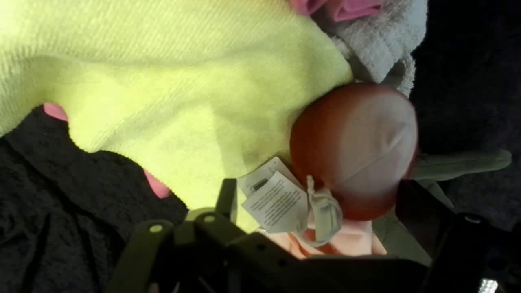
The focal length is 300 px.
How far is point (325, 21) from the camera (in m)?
0.13
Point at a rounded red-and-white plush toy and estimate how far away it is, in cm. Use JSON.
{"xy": [357, 151], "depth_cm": 14.3}
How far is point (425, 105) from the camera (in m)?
0.24
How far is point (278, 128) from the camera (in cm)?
16.0
